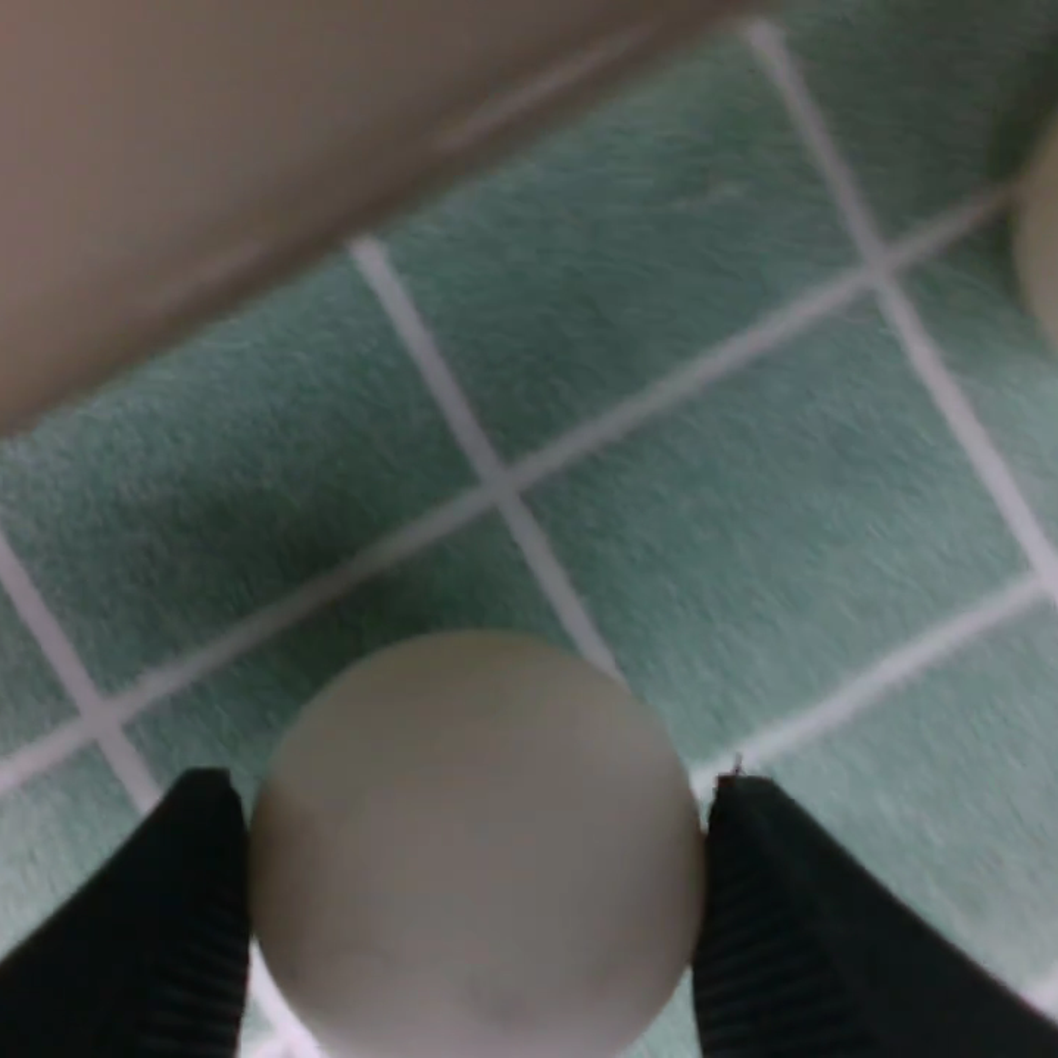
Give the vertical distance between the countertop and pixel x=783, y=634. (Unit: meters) about 0.000 m
